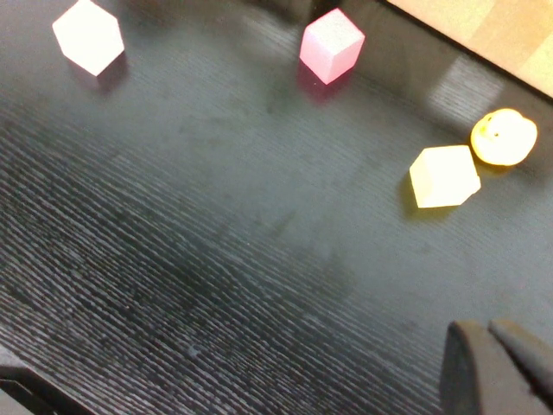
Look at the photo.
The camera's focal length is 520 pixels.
closer: the spot at x=212, y=301 or the spot at x=433, y=25: The spot at x=212, y=301.
distance from the spot at x=187, y=67 to the spot at x=160, y=126: 6.3 cm.
depth to the spot at x=187, y=67: 45.0 cm.
how much farther the spot at x=345, y=58 is than the spot at x=498, y=389: 35.9 cm.
